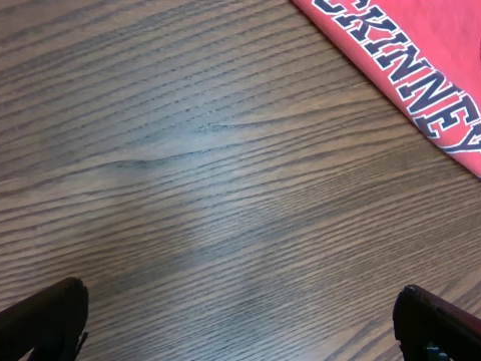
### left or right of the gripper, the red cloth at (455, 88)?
right

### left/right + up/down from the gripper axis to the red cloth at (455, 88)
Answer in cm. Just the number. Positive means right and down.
[16.2, -2.7]

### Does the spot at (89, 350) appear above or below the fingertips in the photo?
below

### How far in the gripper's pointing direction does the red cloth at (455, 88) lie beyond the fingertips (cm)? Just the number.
18.2

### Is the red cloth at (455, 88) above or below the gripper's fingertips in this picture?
above

